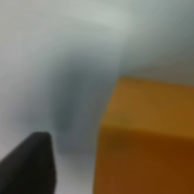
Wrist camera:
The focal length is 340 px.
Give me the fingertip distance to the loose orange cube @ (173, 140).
The straight-line distance between the gripper tips and the loose orange cube @ (173, 140) is 0.030 m.

